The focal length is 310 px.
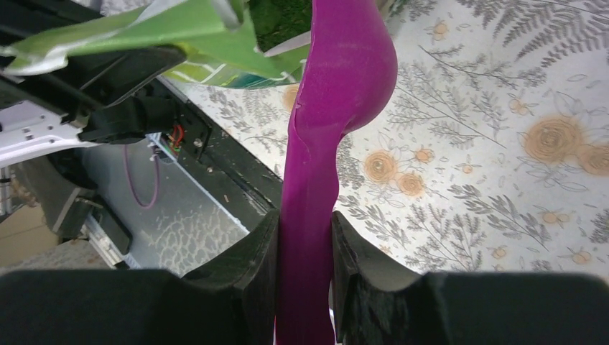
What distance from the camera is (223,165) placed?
1.715 ft

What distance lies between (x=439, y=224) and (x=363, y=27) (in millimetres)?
296

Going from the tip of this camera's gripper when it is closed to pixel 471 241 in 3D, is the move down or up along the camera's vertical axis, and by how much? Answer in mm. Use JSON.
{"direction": "down", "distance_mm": 57}

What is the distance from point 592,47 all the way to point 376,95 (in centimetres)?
26.4

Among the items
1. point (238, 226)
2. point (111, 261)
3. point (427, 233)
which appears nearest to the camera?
point (427, 233)

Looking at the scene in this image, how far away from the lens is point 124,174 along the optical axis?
0.686m

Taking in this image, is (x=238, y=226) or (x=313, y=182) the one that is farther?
(x=238, y=226)

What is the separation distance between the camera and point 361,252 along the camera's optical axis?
0.291 ft

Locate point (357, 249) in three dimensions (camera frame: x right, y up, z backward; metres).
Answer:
(0.015, -0.022, -0.091)

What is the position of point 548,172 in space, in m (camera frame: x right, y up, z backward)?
(0.236, 0.004, -0.301)

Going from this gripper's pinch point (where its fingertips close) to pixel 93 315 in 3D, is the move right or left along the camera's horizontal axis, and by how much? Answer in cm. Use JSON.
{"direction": "left", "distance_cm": 2.1}

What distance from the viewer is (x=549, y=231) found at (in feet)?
1.022

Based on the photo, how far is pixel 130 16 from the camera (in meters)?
0.155

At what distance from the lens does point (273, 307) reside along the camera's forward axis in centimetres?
10.8

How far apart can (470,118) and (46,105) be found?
373 mm

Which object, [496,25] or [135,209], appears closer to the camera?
[496,25]

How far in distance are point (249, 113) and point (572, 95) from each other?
1.249 ft

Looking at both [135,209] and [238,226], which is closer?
[238,226]

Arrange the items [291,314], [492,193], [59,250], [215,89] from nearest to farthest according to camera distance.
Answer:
[291,314], [492,193], [215,89], [59,250]

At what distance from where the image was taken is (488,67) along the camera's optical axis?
0.999 feet

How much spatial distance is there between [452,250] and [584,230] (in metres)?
0.123

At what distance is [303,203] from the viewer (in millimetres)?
124

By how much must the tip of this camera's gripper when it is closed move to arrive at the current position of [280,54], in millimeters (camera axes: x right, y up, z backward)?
(-16, 95, -46)

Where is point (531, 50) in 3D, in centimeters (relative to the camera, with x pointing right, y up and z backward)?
(20.8, 11.6, -28.5)

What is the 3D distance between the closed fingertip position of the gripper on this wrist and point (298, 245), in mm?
30

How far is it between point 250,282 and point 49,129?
506 millimetres

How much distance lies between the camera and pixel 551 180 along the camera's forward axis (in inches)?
11.85
